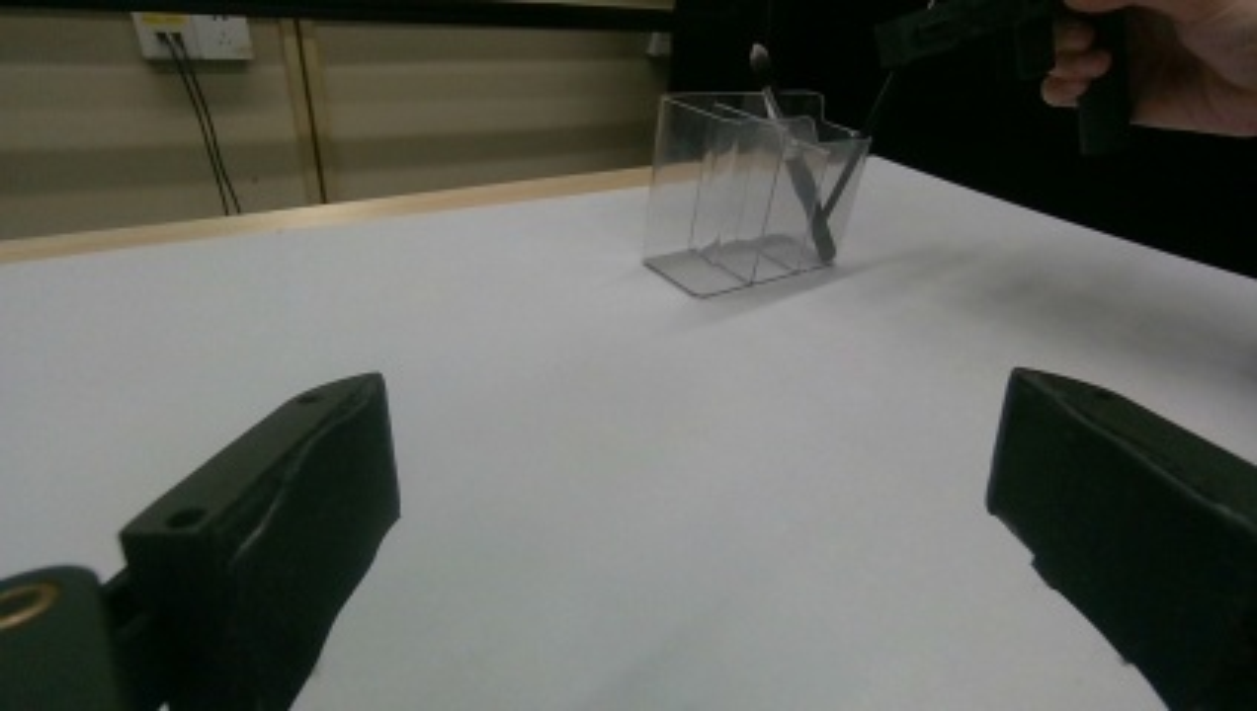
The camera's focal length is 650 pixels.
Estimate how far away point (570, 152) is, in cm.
176.2
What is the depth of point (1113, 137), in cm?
36.3
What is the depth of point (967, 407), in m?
0.305
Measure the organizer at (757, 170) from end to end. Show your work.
True size ≈ 11.8 cm
Opposite edges: (755, 93), (755, 282)
Size in pixels = 282 - 93 = 189 px
